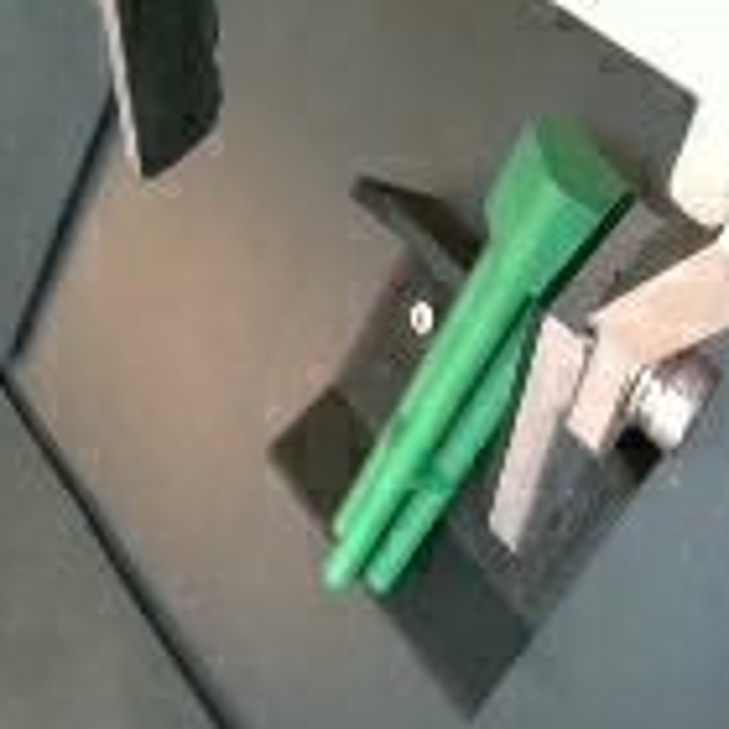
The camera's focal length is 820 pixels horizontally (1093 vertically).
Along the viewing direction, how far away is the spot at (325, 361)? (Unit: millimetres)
Approximately 379 millimetres.
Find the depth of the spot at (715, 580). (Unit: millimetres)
Approximately 310 millimetres.
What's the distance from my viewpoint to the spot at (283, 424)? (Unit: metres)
Approximately 0.391 metres.
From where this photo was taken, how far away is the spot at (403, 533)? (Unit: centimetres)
Approximately 31.0 centimetres.
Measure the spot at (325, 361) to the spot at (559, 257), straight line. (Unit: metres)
Approximately 0.162 metres.
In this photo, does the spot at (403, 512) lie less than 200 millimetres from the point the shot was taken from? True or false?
False.
